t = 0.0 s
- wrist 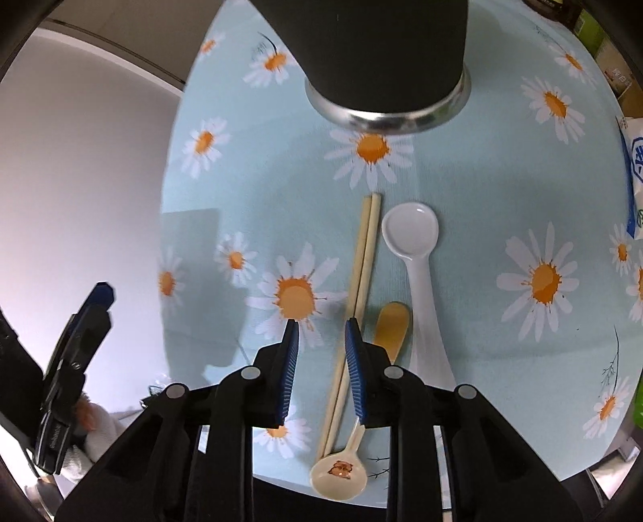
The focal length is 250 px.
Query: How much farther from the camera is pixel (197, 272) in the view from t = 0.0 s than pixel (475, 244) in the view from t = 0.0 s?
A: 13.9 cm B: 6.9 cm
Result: B: 6.9 cm
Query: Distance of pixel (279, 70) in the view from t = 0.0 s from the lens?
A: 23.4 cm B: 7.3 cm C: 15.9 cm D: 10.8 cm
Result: C: 15.9 cm
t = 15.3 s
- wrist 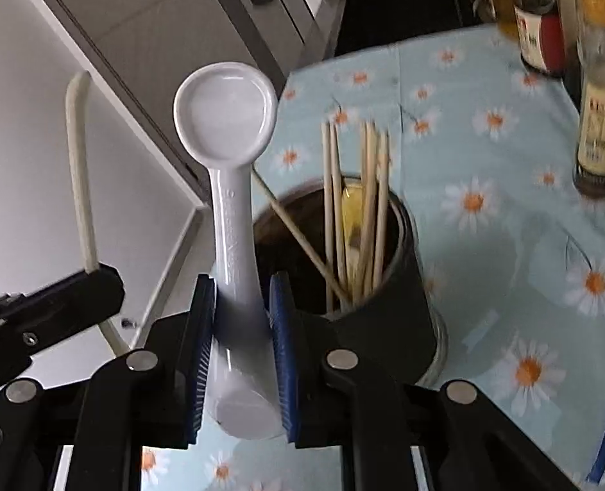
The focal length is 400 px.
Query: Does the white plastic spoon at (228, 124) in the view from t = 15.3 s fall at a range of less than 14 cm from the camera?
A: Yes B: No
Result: A: Yes
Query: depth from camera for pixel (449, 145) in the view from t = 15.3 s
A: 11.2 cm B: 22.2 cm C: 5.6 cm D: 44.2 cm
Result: D: 44.2 cm
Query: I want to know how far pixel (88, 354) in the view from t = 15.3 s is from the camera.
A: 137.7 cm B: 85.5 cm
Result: A: 137.7 cm
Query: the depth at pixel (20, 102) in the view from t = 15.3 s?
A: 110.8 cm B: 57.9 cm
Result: A: 110.8 cm
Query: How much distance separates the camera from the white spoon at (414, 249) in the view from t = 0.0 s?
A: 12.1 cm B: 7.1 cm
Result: A: 12.1 cm
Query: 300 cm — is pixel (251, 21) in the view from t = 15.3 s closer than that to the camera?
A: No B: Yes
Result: B: Yes
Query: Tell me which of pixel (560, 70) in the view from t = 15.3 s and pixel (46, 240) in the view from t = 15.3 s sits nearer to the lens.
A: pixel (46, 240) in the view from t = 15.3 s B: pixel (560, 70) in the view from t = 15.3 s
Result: B: pixel (560, 70) in the view from t = 15.3 s
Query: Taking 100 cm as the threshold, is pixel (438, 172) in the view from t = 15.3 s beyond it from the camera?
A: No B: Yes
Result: A: No
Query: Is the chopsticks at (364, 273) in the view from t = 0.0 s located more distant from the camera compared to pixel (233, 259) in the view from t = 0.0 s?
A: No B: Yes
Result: A: No
